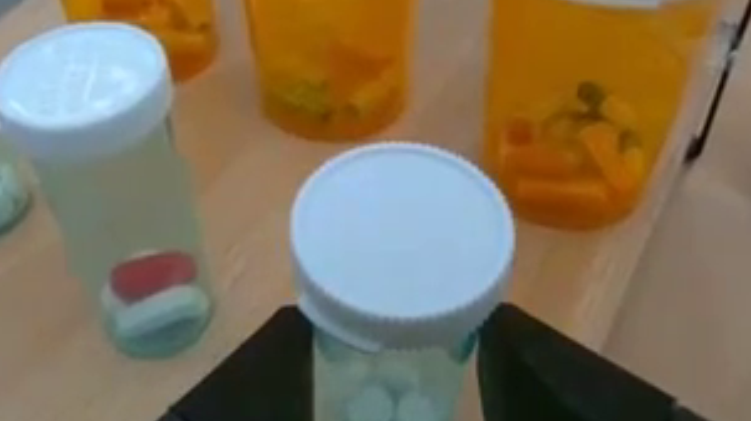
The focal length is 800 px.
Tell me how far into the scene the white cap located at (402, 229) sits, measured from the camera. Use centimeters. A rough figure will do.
About 9 centimeters.
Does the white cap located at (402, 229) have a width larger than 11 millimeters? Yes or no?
Yes.
